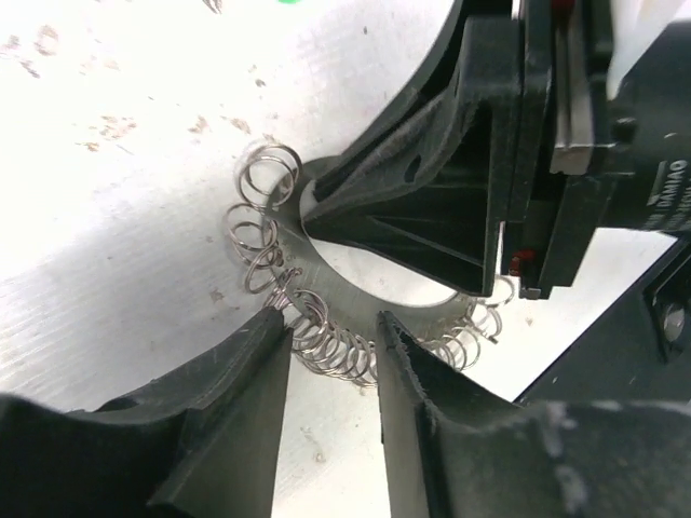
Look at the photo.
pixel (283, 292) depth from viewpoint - 206 mm
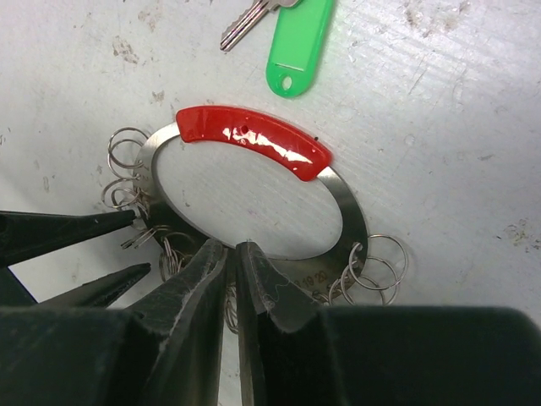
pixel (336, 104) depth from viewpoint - 153 mm
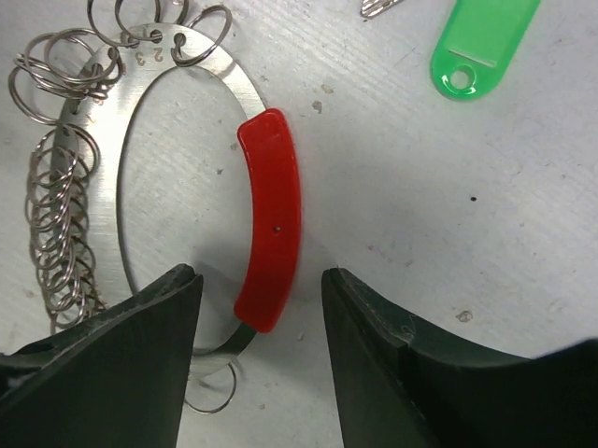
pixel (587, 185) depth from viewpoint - 143 mm
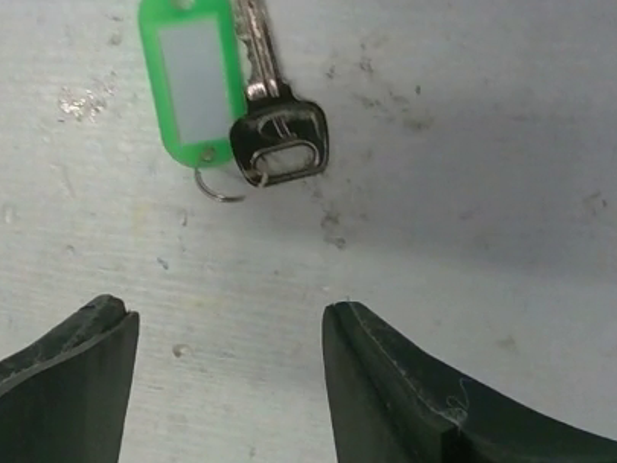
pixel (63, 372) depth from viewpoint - 91 mm
